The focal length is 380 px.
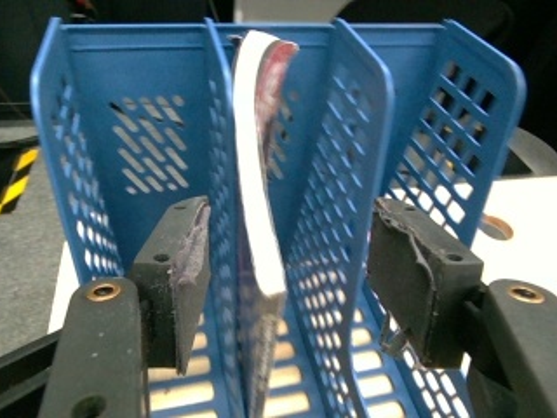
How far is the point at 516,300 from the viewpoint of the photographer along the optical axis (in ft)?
0.223

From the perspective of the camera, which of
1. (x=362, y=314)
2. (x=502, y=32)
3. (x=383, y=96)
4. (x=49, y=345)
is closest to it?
(x=49, y=345)

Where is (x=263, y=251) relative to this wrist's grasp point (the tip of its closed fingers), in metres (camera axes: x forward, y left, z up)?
(0.004, 0.008, -0.006)

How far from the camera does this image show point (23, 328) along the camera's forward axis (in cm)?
96.1

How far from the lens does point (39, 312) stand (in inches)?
39.26

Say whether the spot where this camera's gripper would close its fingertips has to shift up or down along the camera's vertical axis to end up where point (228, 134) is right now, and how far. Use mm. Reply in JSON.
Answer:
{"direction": "up", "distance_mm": 45}

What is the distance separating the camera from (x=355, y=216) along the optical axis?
247 millimetres

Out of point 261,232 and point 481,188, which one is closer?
point 261,232

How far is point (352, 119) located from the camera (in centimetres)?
24.6

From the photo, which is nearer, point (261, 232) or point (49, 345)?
point (49, 345)

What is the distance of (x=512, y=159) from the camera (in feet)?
5.562

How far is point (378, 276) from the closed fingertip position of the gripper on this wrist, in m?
0.028

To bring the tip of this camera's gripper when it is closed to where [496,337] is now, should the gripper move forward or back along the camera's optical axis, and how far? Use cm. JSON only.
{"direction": "back", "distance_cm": 5.0}

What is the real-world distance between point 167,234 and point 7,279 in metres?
1.250

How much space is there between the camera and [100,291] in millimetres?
68

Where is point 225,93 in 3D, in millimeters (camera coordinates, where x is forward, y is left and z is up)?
(181, 26, 56)

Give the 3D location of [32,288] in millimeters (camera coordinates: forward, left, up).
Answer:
(1042, 708, -228)

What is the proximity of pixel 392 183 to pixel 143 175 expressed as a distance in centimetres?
21.9

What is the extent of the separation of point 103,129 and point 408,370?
33.1 cm

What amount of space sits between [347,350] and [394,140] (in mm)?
178

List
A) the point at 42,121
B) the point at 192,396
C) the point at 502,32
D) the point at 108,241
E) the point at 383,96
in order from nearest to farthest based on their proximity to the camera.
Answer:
the point at 42,121 < the point at 383,96 < the point at 108,241 < the point at 192,396 < the point at 502,32

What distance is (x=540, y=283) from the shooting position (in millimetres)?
470

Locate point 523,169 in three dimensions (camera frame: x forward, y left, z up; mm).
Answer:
(1659, -1042, 167)

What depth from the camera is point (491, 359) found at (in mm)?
68

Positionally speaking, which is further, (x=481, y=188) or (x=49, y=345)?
(x=481, y=188)

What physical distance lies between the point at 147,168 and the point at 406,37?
21.1 centimetres
